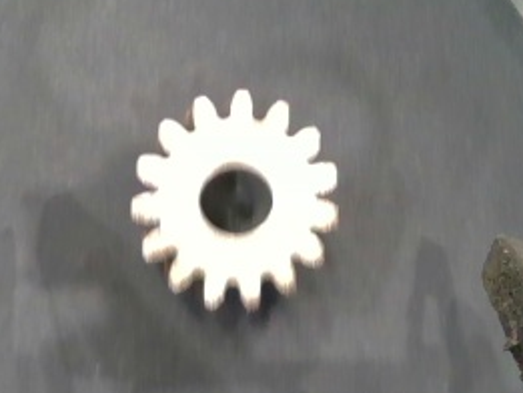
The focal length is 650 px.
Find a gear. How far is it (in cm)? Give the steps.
Location: (241, 151)
Endpoints: (133, 200), (325, 200)
Size in pixels = 325 - 133 = 192 px
Actual size: about 4.1 cm
Depth = focal length * actual size / size in pixels = 650 * 4.1 / 192 = 13.9 cm
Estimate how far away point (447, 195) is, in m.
0.16
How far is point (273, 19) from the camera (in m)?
0.15
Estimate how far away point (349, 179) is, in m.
0.16
